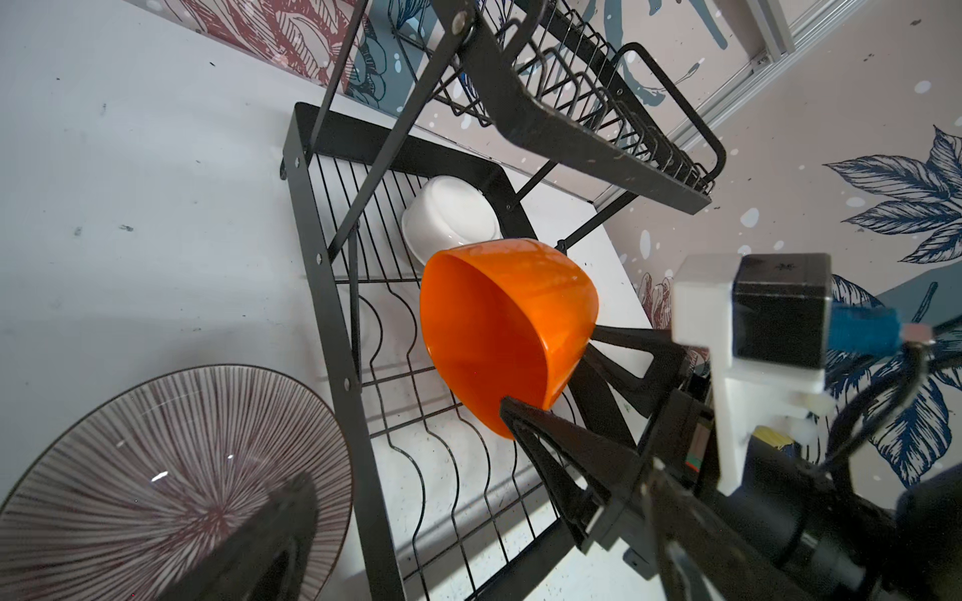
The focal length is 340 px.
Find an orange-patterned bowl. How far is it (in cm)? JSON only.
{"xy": [529, 305], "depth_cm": 17.7}
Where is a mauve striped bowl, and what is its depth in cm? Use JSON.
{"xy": [165, 468], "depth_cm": 16.4}
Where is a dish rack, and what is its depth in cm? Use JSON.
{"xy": [476, 539], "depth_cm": 28.0}
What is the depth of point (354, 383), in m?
0.22
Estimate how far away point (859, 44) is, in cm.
54.9
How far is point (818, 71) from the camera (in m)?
0.59
